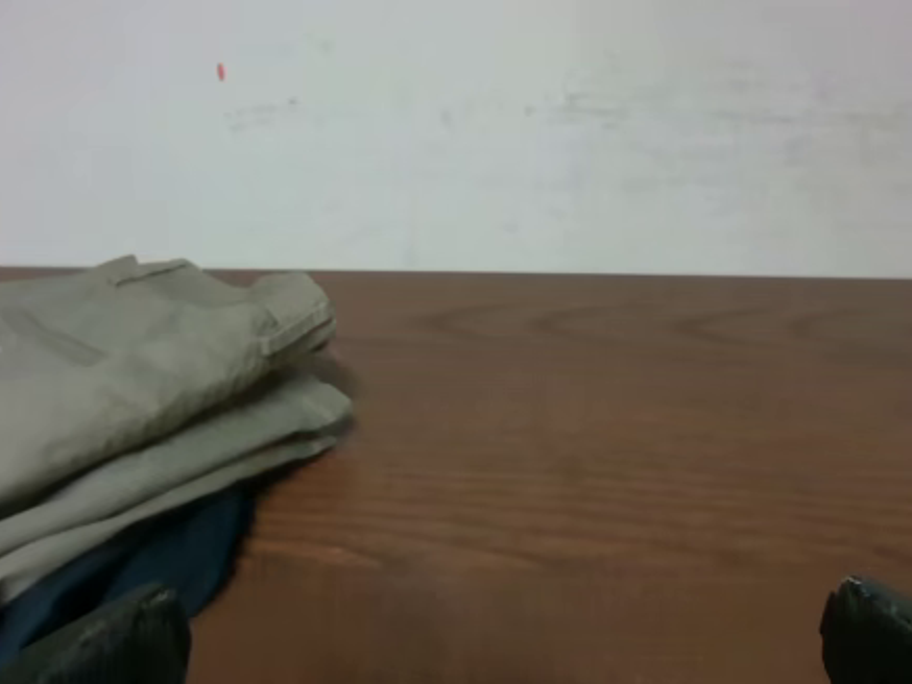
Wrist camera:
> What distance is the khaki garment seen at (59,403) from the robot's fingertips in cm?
25.2
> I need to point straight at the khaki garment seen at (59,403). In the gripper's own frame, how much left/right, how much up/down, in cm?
18.0 left and 5.6 down
